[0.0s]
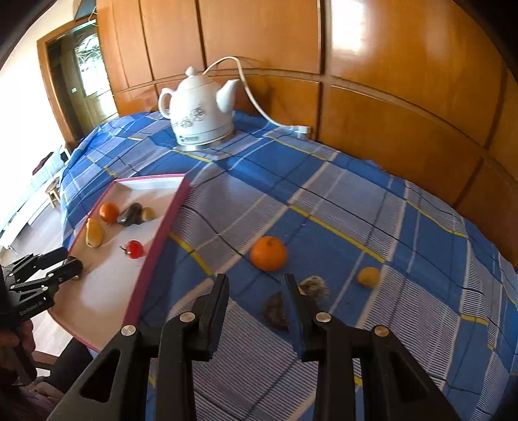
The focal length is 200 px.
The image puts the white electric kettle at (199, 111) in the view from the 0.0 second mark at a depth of 14.3 inches.
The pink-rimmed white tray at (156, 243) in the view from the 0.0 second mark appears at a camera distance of 9.4 inches.
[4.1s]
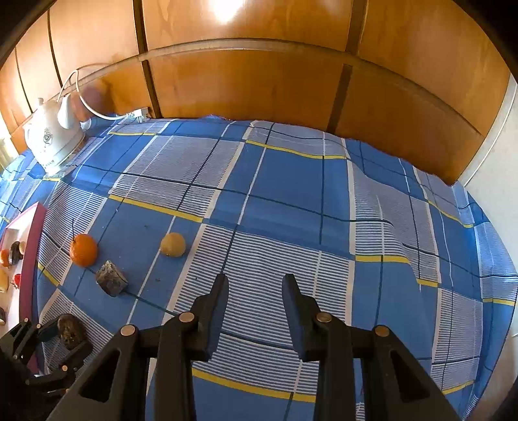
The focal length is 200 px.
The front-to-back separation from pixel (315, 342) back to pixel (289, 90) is 8.9 inches.
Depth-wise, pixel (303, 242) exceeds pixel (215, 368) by 2.8 inches.
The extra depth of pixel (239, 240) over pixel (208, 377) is 3.0 inches.
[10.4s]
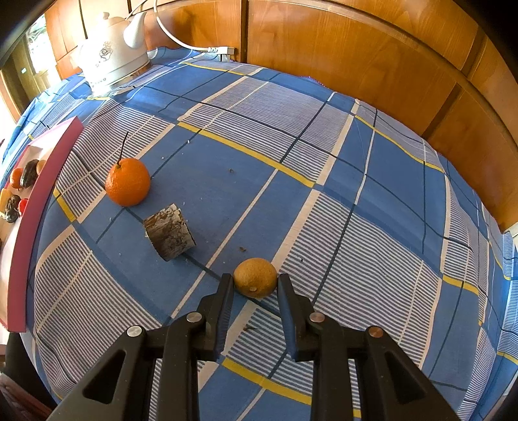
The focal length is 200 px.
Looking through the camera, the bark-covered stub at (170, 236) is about 4.5 inches away.
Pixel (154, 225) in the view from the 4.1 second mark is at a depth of 8.7 inches.
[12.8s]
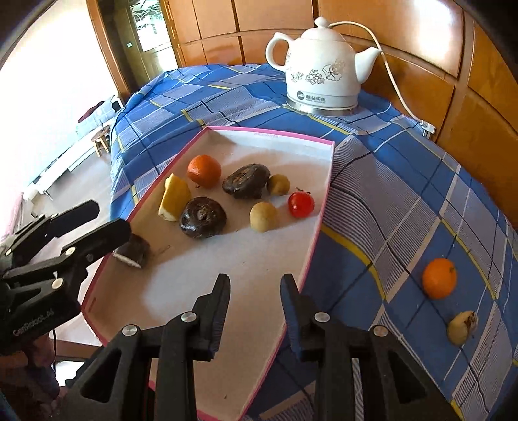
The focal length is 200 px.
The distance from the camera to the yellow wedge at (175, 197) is 7.7 inches.
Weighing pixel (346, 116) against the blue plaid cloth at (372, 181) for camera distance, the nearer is the blue plaid cloth at (372, 181).
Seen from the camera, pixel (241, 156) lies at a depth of 10.2 inches.
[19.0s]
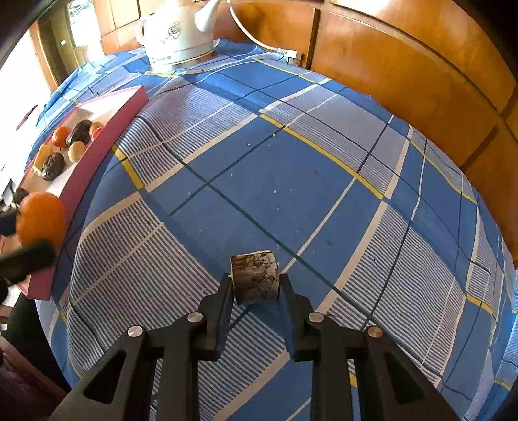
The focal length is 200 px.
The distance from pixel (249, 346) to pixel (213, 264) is 2.5 inches.
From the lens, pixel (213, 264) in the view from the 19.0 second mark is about 5.5 inches away.
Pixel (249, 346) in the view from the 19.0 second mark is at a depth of 4.5 inches.
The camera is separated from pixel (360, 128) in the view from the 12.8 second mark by 11.0 inches.
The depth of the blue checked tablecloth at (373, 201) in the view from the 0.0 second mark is 11.8 inches.
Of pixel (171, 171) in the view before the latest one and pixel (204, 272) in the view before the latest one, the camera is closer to pixel (204, 272) in the view before the latest one.
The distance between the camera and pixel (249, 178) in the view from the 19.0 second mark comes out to 6.8 inches.
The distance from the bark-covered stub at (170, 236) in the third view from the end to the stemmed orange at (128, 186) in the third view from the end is 2.4 inches.
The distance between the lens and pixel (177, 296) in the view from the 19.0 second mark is 5.0 inches.
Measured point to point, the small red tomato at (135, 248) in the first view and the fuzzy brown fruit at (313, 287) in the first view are 9.1 inches apart.
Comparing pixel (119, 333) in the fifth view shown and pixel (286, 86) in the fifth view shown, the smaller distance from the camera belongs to pixel (119, 333) in the fifth view shown.
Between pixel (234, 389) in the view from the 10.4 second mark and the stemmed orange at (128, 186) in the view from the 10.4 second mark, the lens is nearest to pixel (234, 389) in the view from the 10.4 second mark.
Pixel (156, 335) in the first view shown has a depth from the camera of 2.7 inches.
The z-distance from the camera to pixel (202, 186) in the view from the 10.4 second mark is 6.4 inches.
